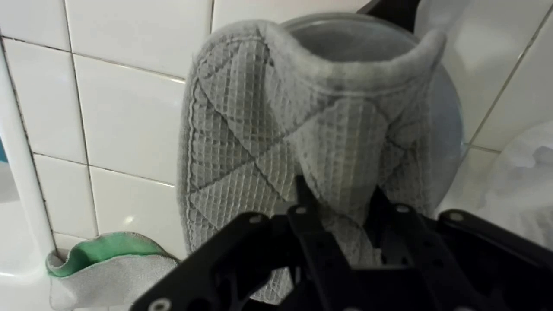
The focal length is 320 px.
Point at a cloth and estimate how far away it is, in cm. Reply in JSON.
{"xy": [118, 262], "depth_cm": 37.2}
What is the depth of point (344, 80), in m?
0.10
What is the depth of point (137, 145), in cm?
29.5
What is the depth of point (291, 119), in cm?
13.1
